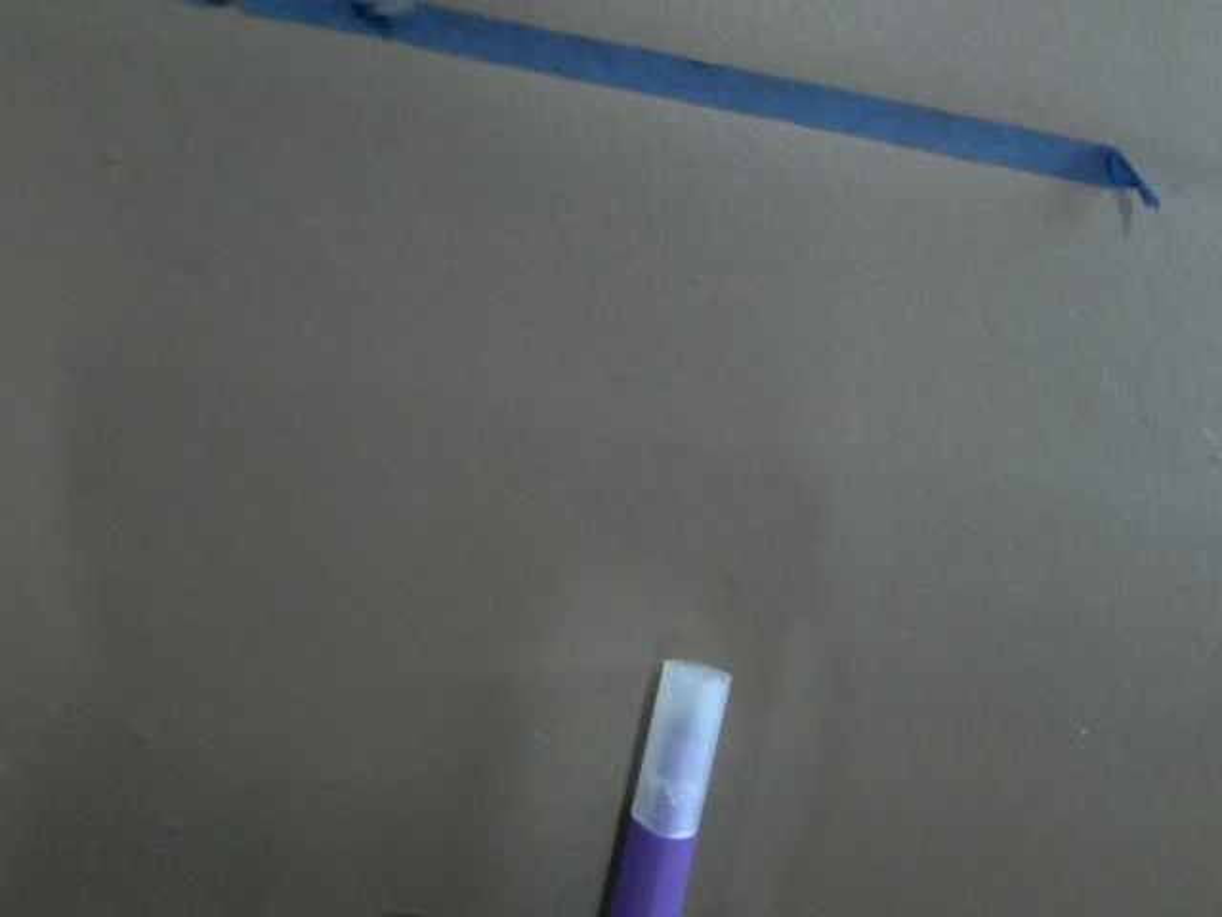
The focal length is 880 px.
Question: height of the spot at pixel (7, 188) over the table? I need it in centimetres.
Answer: 0.0 cm

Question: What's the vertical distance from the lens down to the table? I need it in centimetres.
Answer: 20.2 cm

